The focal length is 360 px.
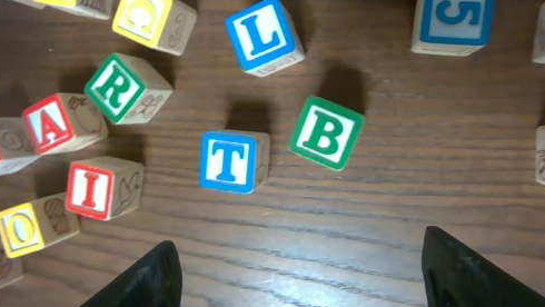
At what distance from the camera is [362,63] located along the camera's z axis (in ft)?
0.649

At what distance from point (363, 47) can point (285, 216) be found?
10.8 cm

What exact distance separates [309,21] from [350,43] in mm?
27

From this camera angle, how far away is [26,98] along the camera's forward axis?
257mm

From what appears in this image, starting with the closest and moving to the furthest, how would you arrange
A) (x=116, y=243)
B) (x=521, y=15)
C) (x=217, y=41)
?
1. (x=521, y=15)
2. (x=217, y=41)
3. (x=116, y=243)

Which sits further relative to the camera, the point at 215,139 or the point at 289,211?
the point at 289,211

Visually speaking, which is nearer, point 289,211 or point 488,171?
point 488,171

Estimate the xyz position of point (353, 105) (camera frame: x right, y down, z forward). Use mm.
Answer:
(46, -28, 202)

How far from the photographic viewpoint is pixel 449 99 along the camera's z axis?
0.188m

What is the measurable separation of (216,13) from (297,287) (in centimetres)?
17.3

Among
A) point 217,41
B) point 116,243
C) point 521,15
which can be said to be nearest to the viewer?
point 521,15

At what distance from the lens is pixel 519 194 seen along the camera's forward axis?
185 mm

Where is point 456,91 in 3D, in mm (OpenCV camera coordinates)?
(99, -33, 187)

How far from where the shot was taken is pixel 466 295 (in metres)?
0.072

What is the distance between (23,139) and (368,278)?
9.43 inches

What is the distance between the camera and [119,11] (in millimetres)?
199

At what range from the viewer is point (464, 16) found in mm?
156

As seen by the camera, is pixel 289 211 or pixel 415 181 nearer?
pixel 415 181

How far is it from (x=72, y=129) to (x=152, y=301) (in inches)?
6.58

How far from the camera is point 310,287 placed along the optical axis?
0.720 feet

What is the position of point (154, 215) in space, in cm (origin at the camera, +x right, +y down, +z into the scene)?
(-7.7, 4.0, 24.1)

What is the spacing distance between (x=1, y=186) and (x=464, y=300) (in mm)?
306

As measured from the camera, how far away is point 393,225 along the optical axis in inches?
8.00
